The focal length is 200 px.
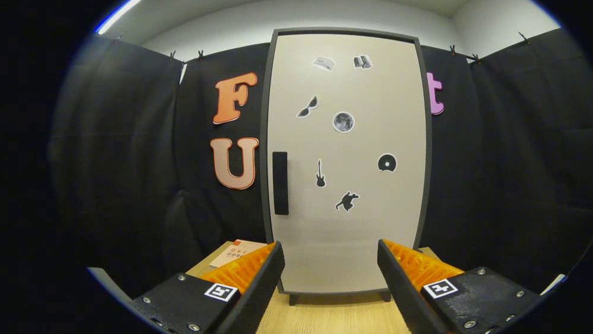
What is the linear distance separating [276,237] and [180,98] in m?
1.037

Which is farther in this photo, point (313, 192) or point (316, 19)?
point (316, 19)

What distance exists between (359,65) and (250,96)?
2.230ft

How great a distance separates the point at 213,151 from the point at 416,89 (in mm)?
918

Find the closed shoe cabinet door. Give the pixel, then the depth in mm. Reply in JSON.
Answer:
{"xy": [347, 227], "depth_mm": 379}

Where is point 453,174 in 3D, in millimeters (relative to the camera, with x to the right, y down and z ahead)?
(769, 48, 738)

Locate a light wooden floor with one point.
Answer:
(332,328)

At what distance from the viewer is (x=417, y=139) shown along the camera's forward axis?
1.111 feet

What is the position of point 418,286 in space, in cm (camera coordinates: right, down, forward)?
(6.0, 7.4, 6.8)

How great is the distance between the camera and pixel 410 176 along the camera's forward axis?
34.9cm

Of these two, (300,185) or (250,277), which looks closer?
(250,277)

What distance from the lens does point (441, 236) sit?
0.771 metres

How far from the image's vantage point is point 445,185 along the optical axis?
2.459ft

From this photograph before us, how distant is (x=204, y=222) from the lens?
0.975 m

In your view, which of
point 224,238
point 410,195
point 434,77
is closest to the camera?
point 410,195

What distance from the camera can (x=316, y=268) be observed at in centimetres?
40.1

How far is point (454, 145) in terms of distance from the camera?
28.50 inches

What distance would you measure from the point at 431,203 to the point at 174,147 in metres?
1.391

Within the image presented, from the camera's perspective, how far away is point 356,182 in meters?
0.365
